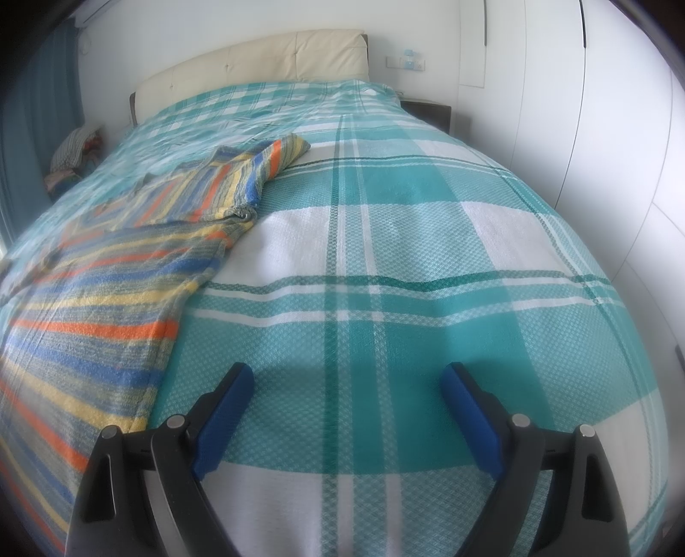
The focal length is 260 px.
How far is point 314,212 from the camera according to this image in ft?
0.61

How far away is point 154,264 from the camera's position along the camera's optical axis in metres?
0.15

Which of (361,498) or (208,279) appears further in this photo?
(208,279)

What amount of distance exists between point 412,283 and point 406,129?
330 mm

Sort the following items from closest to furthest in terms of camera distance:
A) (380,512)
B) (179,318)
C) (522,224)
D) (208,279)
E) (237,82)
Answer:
(380,512), (179,318), (208,279), (522,224), (237,82)

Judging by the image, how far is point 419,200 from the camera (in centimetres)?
18.9

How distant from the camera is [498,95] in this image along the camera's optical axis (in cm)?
89.8

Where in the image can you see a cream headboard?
[266, 64]

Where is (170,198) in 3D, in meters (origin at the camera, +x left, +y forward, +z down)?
(0.204, 0.242, -0.111)

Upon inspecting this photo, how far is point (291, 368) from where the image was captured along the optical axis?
0.340 feet

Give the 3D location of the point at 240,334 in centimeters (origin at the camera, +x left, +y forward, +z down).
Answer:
(5.0, 11.6, 1.9)

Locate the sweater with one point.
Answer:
[99, 291]

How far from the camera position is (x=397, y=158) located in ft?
0.81

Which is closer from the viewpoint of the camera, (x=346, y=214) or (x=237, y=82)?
(x=346, y=214)

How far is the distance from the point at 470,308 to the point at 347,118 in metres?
0.51

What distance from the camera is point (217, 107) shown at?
100.4 centimetres

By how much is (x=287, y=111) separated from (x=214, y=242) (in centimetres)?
89.8

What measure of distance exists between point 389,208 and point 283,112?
90.4cm

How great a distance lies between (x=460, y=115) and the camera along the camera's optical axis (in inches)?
53.23

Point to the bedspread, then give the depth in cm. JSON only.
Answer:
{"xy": [428, 266], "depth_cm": 14.5}
